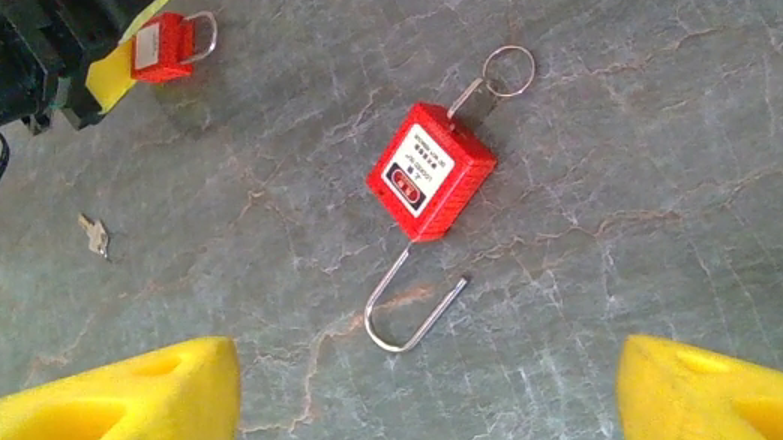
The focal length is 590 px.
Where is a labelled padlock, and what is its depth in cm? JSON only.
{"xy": [165, 44], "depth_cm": 37.6}
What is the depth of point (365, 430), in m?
0.275
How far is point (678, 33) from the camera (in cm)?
20.3
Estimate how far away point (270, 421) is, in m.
0.315
